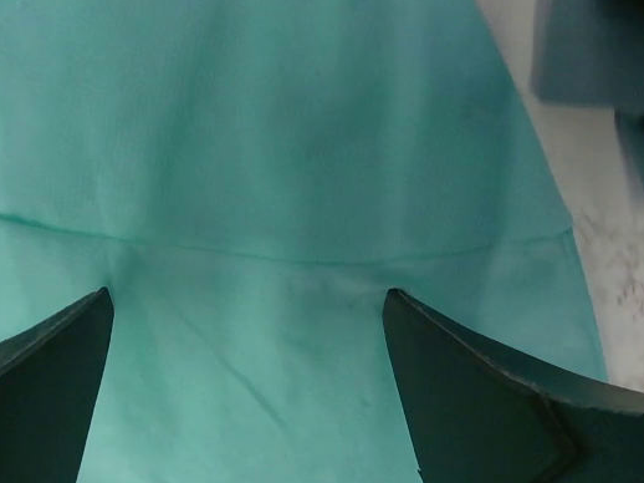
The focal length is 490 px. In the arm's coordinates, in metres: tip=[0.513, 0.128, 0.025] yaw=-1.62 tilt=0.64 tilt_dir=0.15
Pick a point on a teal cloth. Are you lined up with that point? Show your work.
Teal cloth: pixel (250, 135)
Where the gripper would land, going straight down: (251, 292)
Gap right in the picture ≈ 0.001 m
Gap up in the picture ≈ 0.050 m
Picture right, in the arm's axes = (cos(yaw), sin(yaw)) = (cos(-1.62), sin(-1.62)) = (-0.049, -0.999)
Picture up, in the arm's axes = (-sin(yaw), cos(yaw)) = (0.999, -0.049)
Move = gap right · picture right + gap up · picture up = 0.001 · (-0.049, -0.999) + 0.050 · (0.999, -0.049) = (0.050, -0.003) m
Goal = tip + move = (0.513, 0.128) + (0.050, -0.003) = (0.563, 0.125) m
Distance to move = √(0.050² + (-0.003)²) = 0.050 m
Lined up (within 0.02 m)? 0.050 ≥ 0.02, so no
